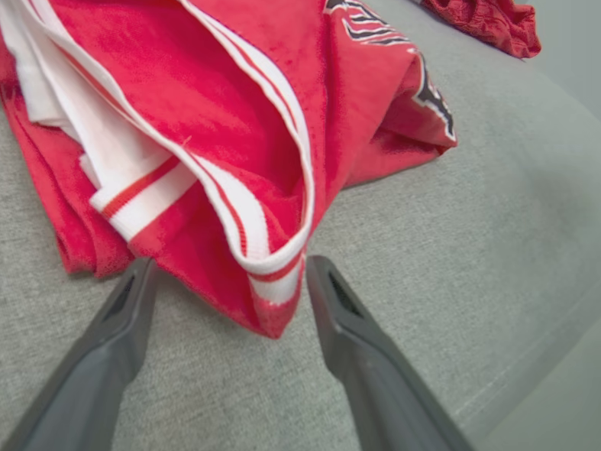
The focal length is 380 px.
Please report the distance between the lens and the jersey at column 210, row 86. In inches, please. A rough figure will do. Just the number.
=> 5
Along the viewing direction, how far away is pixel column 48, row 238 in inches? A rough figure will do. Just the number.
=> 4
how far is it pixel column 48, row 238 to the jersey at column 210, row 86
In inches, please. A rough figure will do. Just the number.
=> 3
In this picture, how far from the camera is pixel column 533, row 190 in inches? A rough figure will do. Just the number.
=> 11
